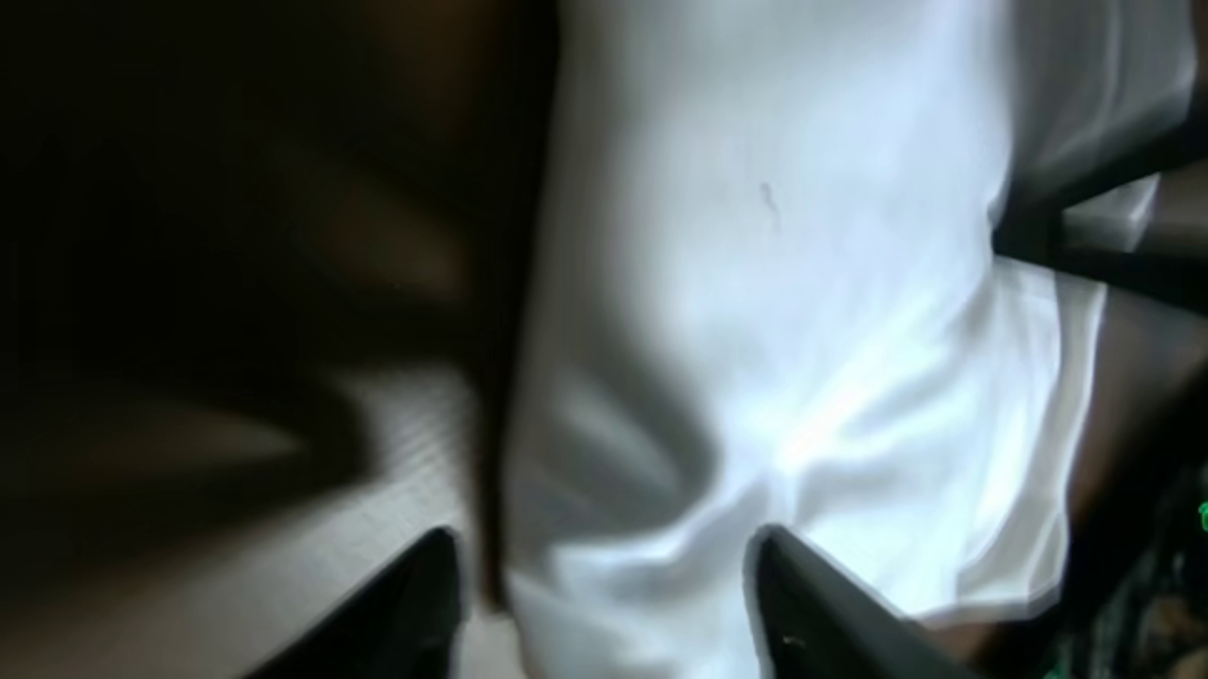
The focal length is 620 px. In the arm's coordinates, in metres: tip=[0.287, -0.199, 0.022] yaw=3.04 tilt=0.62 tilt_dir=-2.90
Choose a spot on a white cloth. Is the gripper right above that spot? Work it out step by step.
White cloth: at (793, 283)
Going straight down, the gripper lands at: (514, 476)
Error right in the image ≈ 0.070 m
Error up in the image ≈ 0.033 m
Image right, in the arm's axes = (cos(yaw), sin(yaw)) = (cos(3.04), sin(3.04)) = (-0.995, 0.101)
Image up, in the arm's axes = (-sin(yaw), cos(yaw)) = (-0.101, -0.995)
Move = error right × image right + error up × image up = 0.070 × (-0.995, 0.101) + 0.033 × (-0.101, -0.995) = (-0.073, -0.026) m
Goal = tip + move = (0.287, -0.199) + (-0.073, -0.026) = (0.214, -0.225) m
Distance to move = √((-0.073)² + (-0.026)²) = 0.077 m
Lined up (within 0.02 m)? 0.077 ≥ 0.02, so no
